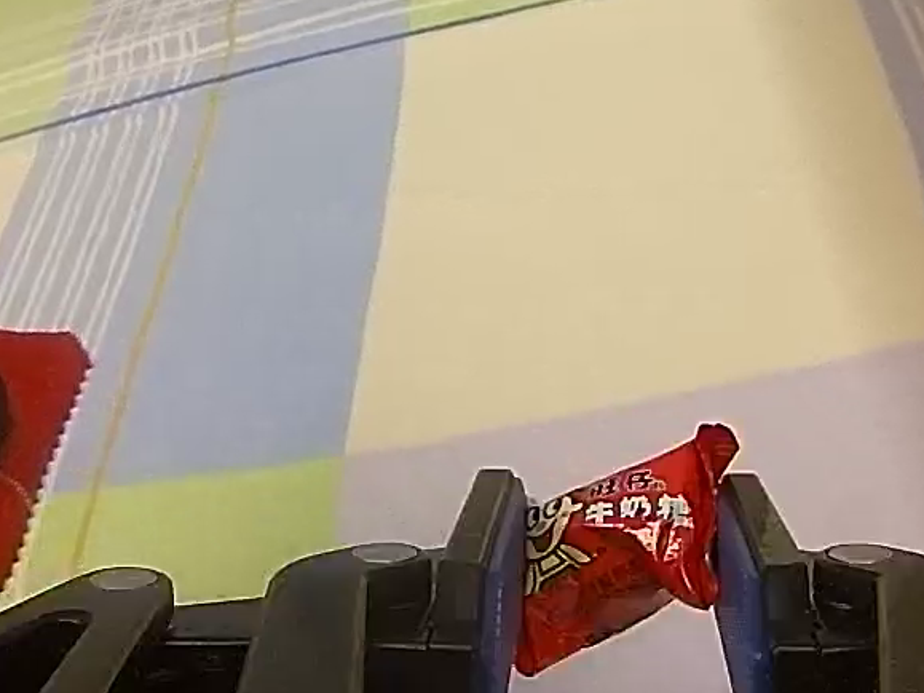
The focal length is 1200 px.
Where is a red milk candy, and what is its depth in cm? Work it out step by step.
Pixel: (619, 545)
Endpoints: (597, 479), (650, 616)
Size in the image = sqrt((650 - 597)^2 + (616 - 479)^2) = 147 px
Actual size ≈ 1.8 cm
Depth = focal length * actual size / size in the image = 1200 * 1.8 / 147 = 14.7 cm
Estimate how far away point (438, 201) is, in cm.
33.8
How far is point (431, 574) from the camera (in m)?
0.100
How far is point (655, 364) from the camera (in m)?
0.278
